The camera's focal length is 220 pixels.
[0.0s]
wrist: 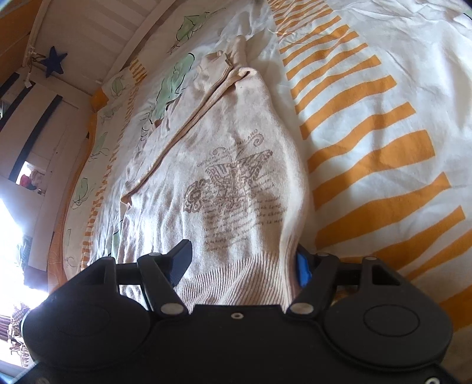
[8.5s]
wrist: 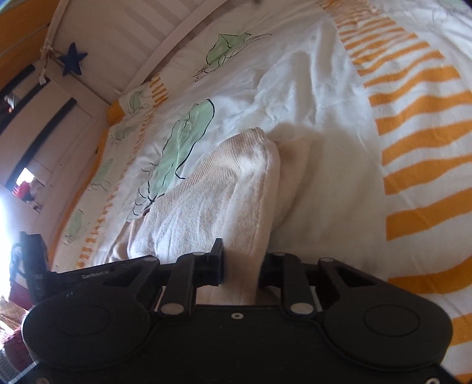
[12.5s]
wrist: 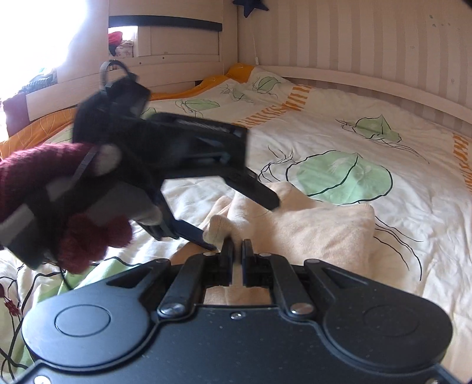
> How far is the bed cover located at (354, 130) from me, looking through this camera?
29.8 inches
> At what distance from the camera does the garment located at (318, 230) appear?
9.0 inches
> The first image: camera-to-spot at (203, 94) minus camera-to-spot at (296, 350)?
11.7 inches
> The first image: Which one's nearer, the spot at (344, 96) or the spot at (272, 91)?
the spot at (344, 96)
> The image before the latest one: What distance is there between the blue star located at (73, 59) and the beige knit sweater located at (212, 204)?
60.5 inches
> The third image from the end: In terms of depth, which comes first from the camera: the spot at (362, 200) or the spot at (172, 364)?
the spot at (172, 364)
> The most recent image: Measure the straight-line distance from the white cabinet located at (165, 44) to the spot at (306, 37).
30.3 inches
